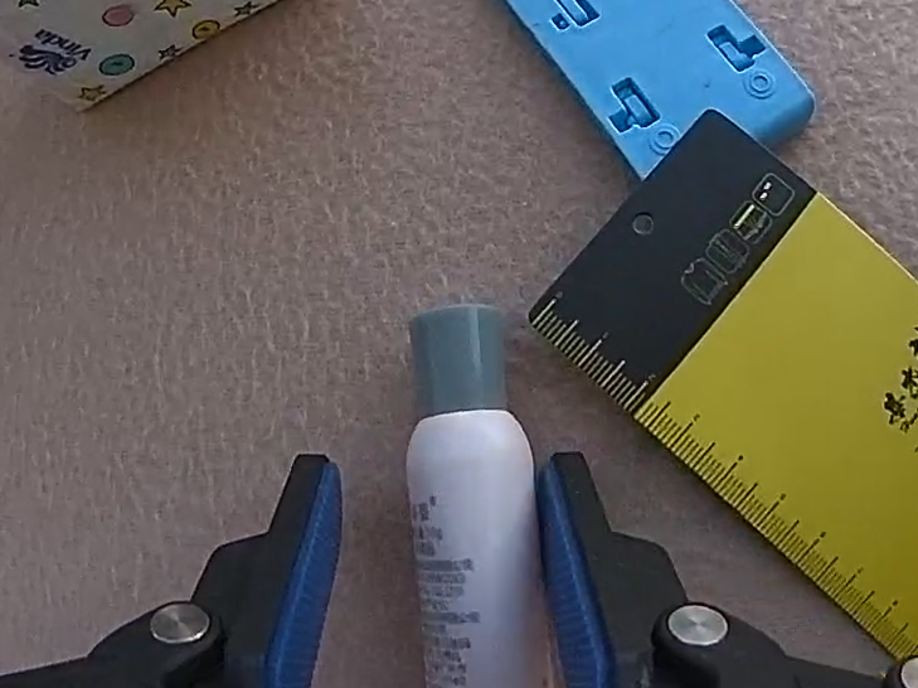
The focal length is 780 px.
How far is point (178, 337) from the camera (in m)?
0.147
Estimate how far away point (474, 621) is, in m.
0.105
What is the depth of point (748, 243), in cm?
12.0
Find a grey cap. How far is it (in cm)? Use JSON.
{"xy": [456, 344], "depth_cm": 11.6}
